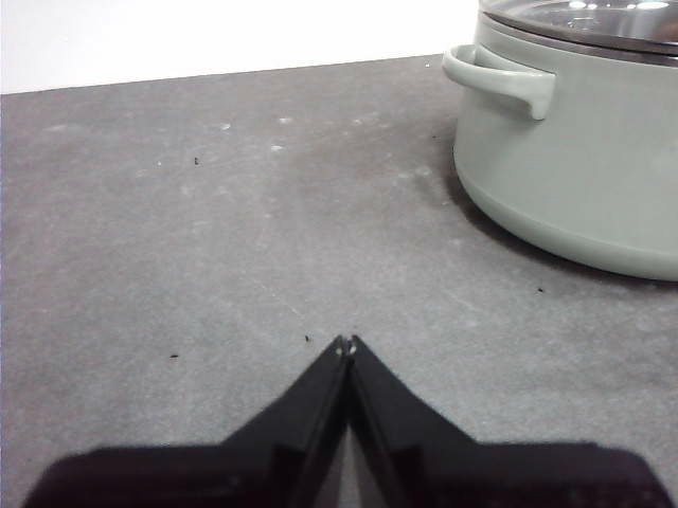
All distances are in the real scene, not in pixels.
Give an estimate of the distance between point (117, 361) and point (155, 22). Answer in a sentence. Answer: Taking depth into account, point (117, 361) and point (155, 22) are 53.2 centimeters apart.
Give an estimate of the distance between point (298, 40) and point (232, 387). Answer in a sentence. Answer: Taking depth into account, point (298, 40) and point (232, 387) are 57.7 centimeters apart.
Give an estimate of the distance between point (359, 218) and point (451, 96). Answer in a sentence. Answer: Taking depth into account, point (359, 218) and point (451, 96) are 29.0 centimeters apart.
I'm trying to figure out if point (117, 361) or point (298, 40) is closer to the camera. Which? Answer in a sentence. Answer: In this photo, of point (117, 361) and point (298, 40), the one closer to the camera is point (117, 361).
